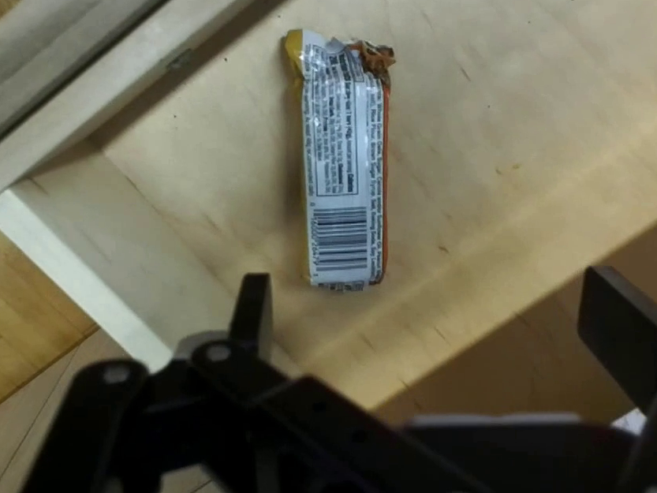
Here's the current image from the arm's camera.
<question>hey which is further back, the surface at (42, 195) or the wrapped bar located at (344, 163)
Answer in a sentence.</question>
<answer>Of the surface at (42, 195) and the wrapped bar located at (344, 163), the more distant from the viewpoint is the wrapped bar located at (344, 163).</answer>
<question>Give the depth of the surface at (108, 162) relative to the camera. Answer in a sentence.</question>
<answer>Seen from the camera, the surface at (108, 162) lies at a depth of 10.7 in.</answer>
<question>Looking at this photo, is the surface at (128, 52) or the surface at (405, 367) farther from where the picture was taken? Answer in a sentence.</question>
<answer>Between the surface at (128, 52) and the surface at (405, 367), the object deeper in the scene is the surface at (405, 367).</answer>
